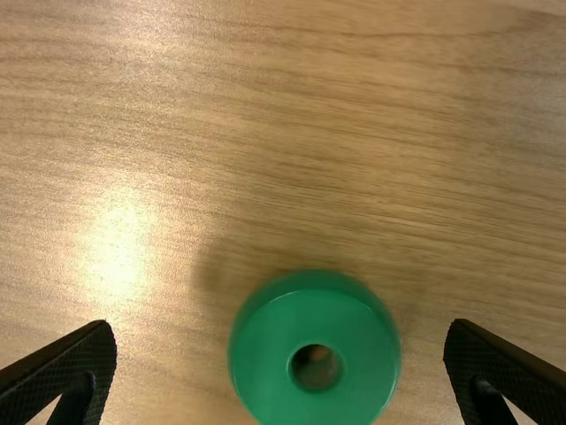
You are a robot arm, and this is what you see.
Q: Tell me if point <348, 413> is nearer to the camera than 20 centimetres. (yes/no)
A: yes
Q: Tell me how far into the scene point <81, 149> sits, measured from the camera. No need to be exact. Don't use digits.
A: twelve centimetres
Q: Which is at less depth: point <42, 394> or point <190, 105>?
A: point <42, 394>
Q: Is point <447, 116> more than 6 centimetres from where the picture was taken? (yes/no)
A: yes
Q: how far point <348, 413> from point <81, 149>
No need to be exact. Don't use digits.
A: thirteen centimetres
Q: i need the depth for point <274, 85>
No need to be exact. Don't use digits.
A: twelve centimetres
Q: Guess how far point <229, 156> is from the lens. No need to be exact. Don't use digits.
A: twelve centimetres
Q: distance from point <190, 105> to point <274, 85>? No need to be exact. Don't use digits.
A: three centimetres
